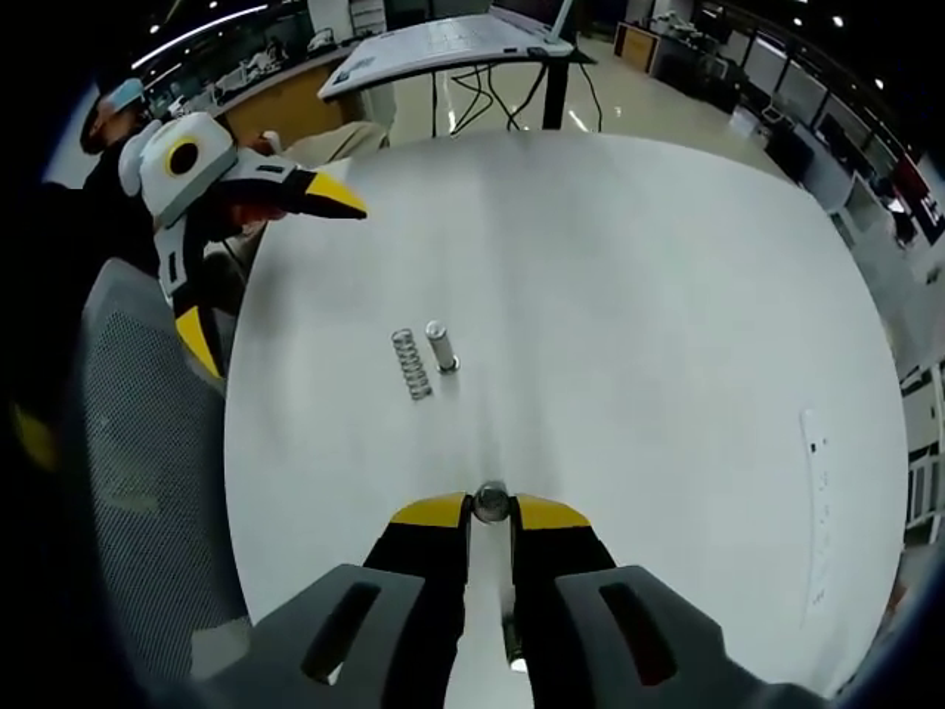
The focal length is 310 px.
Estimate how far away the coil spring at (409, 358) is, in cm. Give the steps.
Physical size ≈ 5.4 cm
Opposite edges: (399, 330), (423, 398)
Size in pixels = √((423 − 399)² + (398 − 330)²) = 72 px
Distance = focal length × physical size / size in pixels = 310 × 5.4 / 72 = 23.2 cm
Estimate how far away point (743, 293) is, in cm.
25.5
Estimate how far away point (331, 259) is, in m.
0.27
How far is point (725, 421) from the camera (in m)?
0.21
